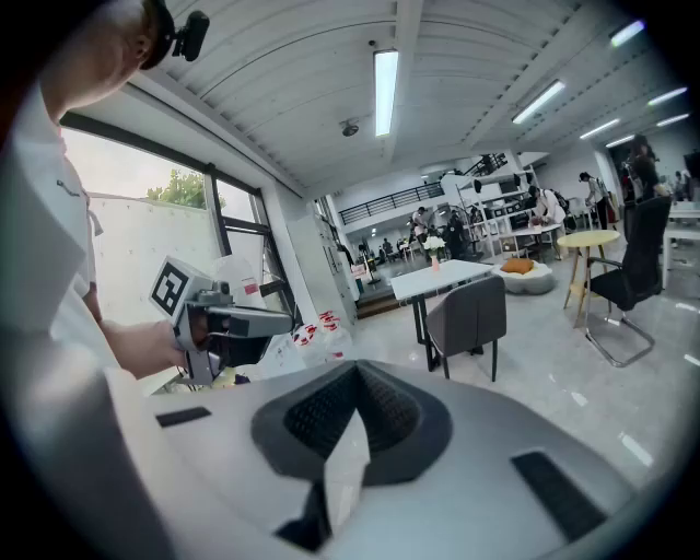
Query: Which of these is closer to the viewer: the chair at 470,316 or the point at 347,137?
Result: the chair at 470,316
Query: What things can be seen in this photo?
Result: There is a white table with flowers in a vase, a grey chair, a black office chair, a round yellow table, an orange cushion on a light pouf, plastic bags by the window, shelves, and several people.
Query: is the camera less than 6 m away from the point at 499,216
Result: yes
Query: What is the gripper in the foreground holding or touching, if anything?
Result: It isn't clear whether the gripper is holding anything; a pale, pointed piece is visible at its dark opening.
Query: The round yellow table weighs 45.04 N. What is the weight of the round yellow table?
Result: 45.04 N
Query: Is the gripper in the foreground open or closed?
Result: Can't tell from this view
